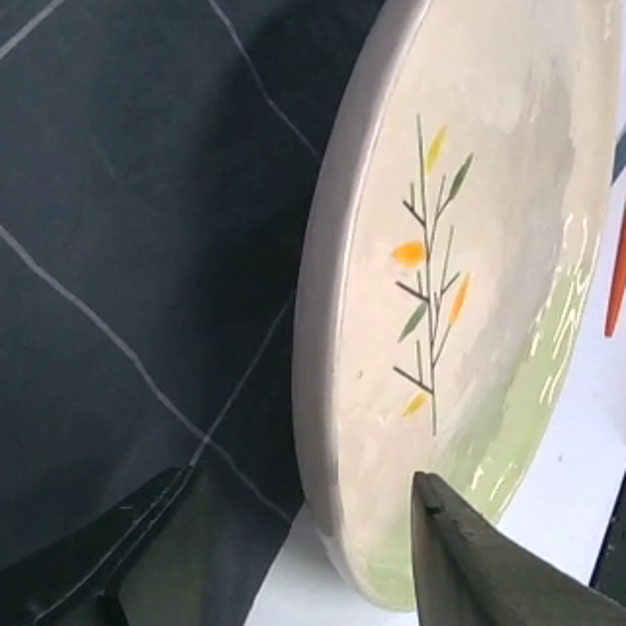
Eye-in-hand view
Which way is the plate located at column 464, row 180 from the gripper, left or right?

right

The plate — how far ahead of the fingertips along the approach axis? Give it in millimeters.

87 mm

